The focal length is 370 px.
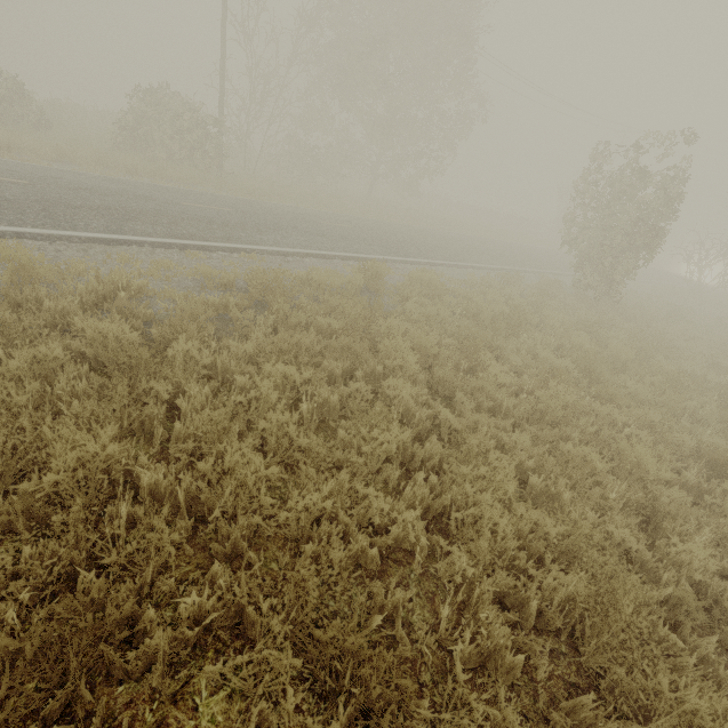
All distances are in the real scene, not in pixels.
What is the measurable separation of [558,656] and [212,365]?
15.1ft

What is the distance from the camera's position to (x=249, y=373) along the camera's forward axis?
4.88m

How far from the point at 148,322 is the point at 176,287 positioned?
1.40 m

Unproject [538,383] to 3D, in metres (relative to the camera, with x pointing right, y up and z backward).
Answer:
(3.02, -0.33, -6.32)

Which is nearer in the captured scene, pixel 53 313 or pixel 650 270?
pixel 53 313

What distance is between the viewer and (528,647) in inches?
103

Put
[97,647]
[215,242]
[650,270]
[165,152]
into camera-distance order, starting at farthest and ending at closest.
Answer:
[650,270]
[165,152]
[215,242]
[97,647]

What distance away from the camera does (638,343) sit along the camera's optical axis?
10.4m

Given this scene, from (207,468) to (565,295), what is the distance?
48.1 feet

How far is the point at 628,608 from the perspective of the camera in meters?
2.66

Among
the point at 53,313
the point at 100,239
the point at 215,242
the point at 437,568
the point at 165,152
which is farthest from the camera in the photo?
the point at 165,152

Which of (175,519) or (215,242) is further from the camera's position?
(215,242)

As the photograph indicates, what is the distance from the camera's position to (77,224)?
24.6ft

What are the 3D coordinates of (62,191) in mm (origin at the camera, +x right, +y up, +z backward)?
(-7441, 4261, -9028)

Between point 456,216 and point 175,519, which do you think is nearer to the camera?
point 175,519

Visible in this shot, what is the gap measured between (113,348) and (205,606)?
3086mm

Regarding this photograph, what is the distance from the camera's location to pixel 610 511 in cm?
410

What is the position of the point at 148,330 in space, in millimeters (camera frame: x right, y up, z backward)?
(-3110, 481, -5266)

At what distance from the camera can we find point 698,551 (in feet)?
11.8

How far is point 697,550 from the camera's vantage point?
3.84 metres

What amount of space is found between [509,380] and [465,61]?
23524 mm

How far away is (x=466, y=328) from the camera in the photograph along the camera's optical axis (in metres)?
7.69
